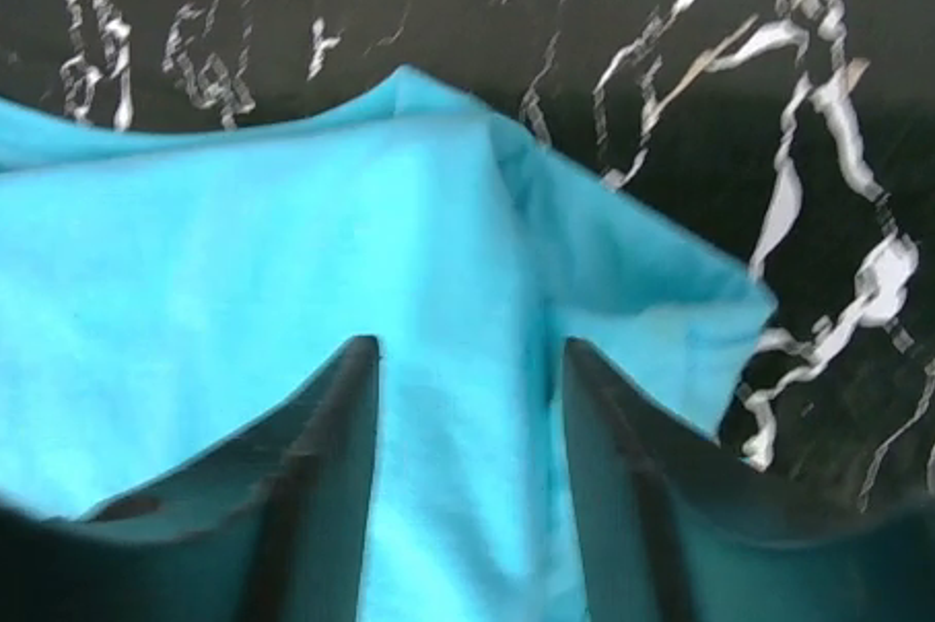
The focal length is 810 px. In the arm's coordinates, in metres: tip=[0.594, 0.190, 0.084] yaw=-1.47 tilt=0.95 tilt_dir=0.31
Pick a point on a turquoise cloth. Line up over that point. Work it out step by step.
Turquoise cloth: pixel (68, 303)
Going straight down, the gripper lands at: (516, 343)
Gap right in the image: about -0.141 m
Gap up in the image: about 0.008 m
Image right, in the arm's axes = (cos(yaw), sin(yaw)) = (cos(-1.47), sin(-1.47)) = (0.101, -0.995)
Image up, in the arm's axes = (-sin(yaw), cos(yaw)) = (0.995, 0.101)
Move = gap right * image right + gap up * image up = -0.141 * (0.101, -0.995) + 0.008 * (0.995, 0.101) = (-0.006, 0.141) m
Target = tip + move = (0.594, 0.190) + (-0.006, 0.141) = (0.588, 0.331) m
Length of the move = sqrt((-0.006)^2 + 0.141^2) = 0.141 m
Lined up already (within 0.02 m)? 0.141 >= 0.02, so no
